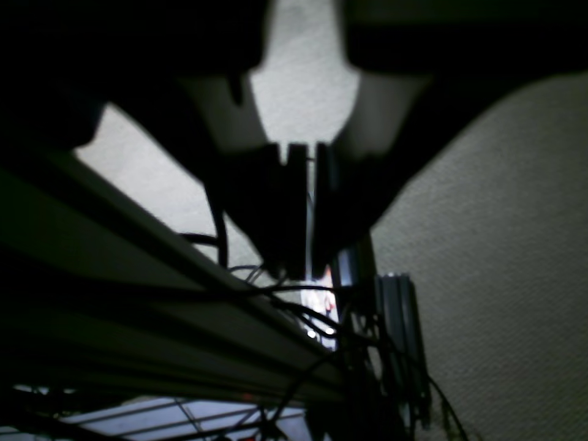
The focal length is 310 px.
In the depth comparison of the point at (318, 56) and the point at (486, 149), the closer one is the point at (486, 149).
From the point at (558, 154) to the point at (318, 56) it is 0.585 meters.
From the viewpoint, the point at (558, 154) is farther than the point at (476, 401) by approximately 0.141 meters.
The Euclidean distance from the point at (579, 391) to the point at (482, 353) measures 0.133 meters.
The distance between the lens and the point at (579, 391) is 0.474 meters.
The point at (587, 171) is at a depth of 0.611 meters.
